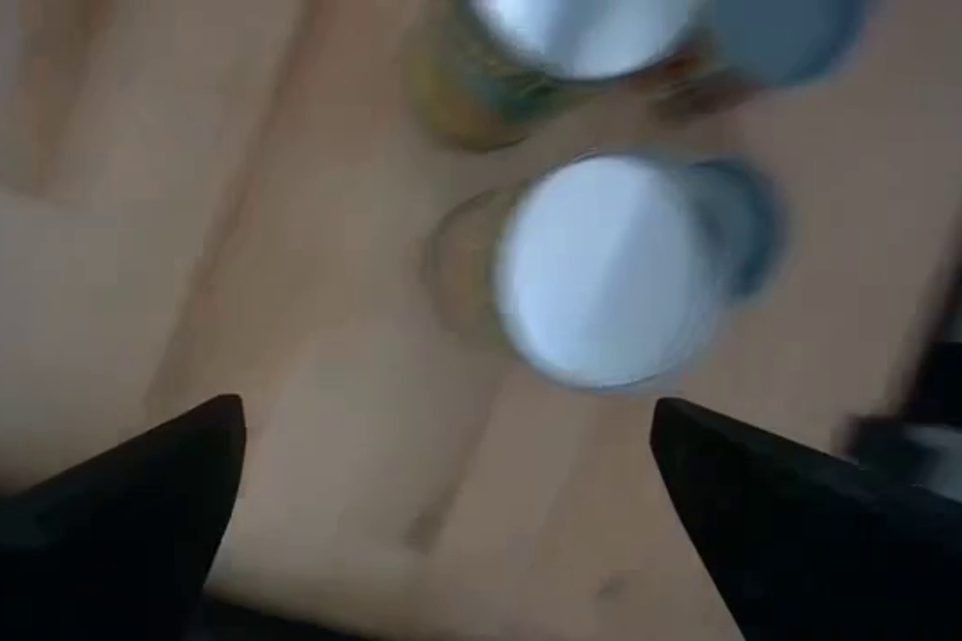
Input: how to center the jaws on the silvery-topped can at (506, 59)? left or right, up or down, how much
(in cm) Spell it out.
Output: right: two centimetres, then up: seven centimetres
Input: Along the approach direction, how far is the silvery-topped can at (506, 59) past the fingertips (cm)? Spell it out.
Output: seven centimetres
